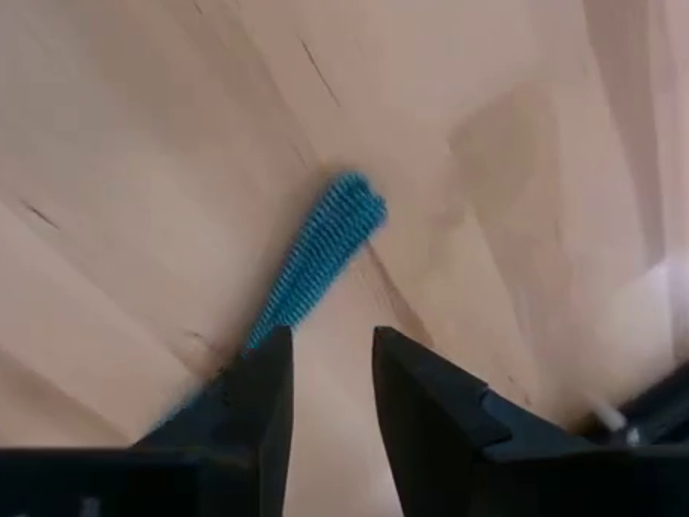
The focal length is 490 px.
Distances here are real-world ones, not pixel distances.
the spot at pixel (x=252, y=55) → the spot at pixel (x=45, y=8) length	5.9 centimeters
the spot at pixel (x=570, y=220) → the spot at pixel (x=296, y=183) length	14.4 centimeters
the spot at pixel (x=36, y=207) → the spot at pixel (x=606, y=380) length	34.0 centimeters
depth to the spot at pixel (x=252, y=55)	15.1 centimeters
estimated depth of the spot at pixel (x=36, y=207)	14.4 centimeters
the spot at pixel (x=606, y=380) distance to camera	33.3 centimeters
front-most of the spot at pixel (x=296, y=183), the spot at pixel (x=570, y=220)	The spot at pixel (x=296, y=183)
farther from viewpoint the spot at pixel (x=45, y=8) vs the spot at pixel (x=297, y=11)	The spot at pixel (x=297, y=11)
